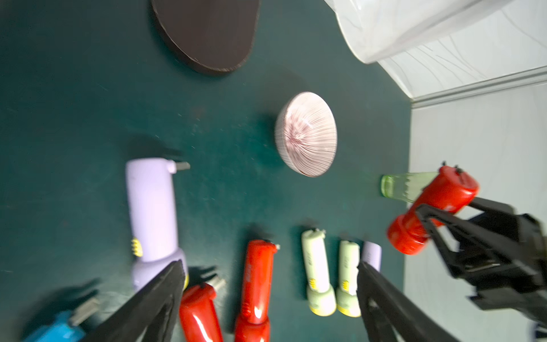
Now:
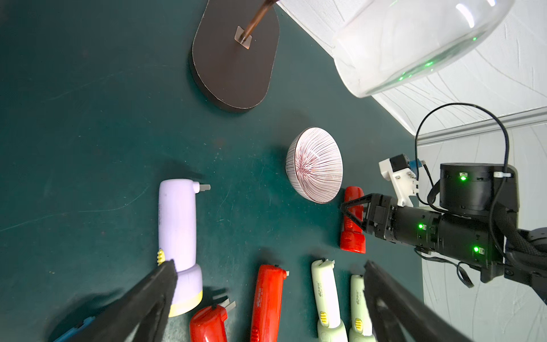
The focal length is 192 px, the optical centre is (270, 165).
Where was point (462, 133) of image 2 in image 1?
[460, 94]
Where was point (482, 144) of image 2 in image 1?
[480, 107]
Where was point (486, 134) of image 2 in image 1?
[485, 96]
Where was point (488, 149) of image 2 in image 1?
[485, 112]
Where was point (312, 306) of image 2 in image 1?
[302, 273]
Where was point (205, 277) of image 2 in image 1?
[191, 258]
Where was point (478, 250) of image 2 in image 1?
moved
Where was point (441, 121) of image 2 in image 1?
[441, 82]
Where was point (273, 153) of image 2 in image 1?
[260, 122]
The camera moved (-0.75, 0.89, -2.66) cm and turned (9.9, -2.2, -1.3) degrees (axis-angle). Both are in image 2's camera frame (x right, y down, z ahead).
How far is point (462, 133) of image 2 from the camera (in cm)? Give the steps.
In image 1: (460, 94)
Lens distortion: small
Corrected for the turn = (460, 94) rotated by (-9.9, 2.2, 1.3) degrees = (467, 132)
Shift in x = 467 - 462 = 5 px, too small to triangulate
Depth: about 64.0 cm
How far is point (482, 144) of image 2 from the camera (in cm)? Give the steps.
In image 1: (480, 107)
Lens distortion: small
Corrected for the turn = (480, 107) rotated by (-9.9, 2.2, 1.3) degrees = (490, 145)
Shift in x = 490 - 482 = 8 px, too small to triangulate
Depth: about 60.6 cm
